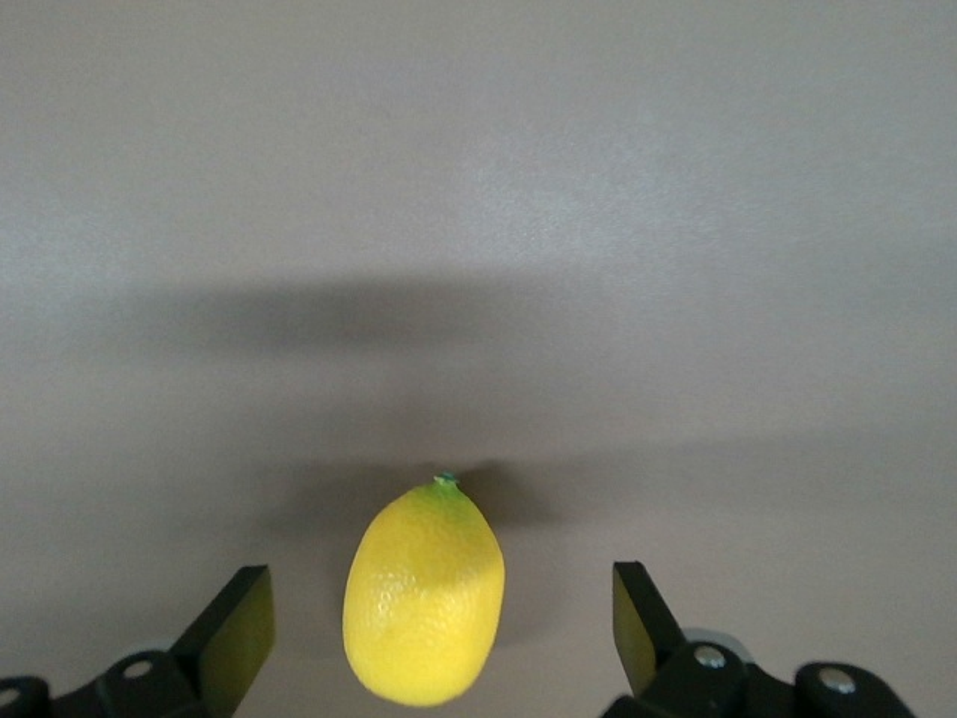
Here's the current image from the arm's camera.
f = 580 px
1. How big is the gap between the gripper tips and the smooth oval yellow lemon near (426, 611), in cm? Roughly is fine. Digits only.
4
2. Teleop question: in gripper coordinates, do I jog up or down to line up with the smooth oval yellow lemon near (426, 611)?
down
